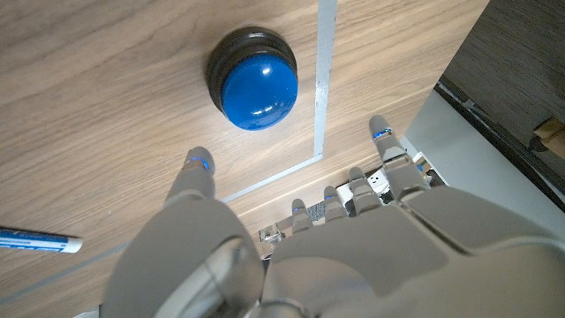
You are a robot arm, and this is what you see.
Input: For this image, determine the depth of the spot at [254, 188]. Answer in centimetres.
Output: 38
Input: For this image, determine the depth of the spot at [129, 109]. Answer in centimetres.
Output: 18
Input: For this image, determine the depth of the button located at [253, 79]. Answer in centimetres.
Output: 16
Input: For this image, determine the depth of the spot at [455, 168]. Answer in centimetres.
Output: 137
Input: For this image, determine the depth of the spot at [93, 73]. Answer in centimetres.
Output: 15
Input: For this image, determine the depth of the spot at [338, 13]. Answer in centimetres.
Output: 18
